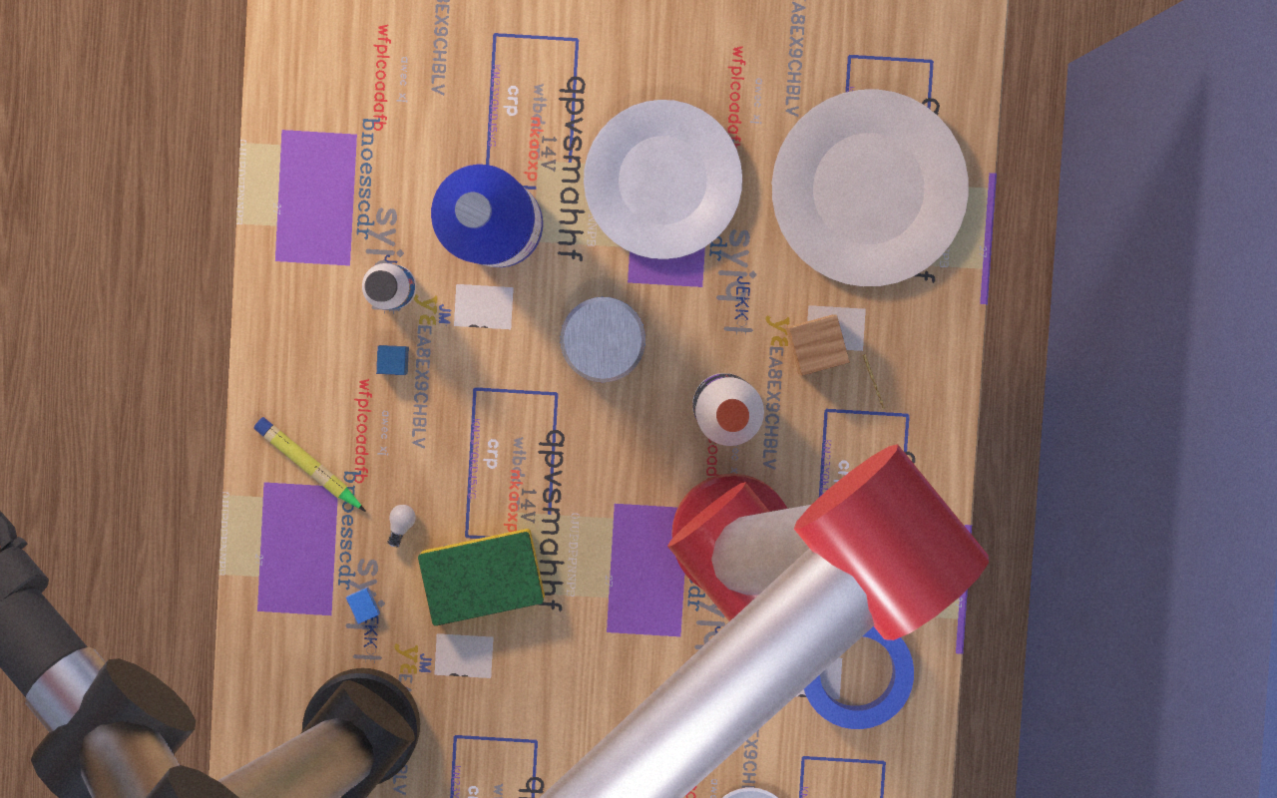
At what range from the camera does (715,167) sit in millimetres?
1932

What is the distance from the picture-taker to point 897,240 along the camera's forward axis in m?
1.939

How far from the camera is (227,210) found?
9.398 feet

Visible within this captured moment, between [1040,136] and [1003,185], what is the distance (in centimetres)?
9.0

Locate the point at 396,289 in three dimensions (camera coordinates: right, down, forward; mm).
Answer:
(-232, -105, 1847)

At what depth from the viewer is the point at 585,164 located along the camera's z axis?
1.941 metres

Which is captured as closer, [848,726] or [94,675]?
[94,675]

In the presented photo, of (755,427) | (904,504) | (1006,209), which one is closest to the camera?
(904,504)

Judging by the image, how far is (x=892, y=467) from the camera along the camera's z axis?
131.5 centimetres

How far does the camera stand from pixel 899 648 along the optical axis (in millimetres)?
1942

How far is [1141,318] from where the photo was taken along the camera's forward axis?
2344mm

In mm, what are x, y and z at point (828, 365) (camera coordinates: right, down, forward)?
(188, -33, 1902)

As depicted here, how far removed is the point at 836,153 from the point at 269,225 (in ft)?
1.887

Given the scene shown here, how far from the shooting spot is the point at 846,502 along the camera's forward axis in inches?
51.31

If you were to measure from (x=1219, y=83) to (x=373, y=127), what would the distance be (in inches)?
35.71

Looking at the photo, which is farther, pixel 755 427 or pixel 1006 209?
pixel 1006 209

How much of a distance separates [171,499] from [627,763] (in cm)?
166.0
